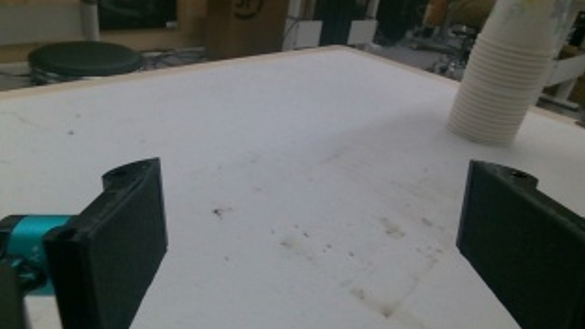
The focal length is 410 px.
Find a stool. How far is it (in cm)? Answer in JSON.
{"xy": [66, 62], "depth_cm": 109.3}
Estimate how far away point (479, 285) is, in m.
0.237
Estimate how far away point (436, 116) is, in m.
0.488
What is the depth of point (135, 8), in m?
2.558
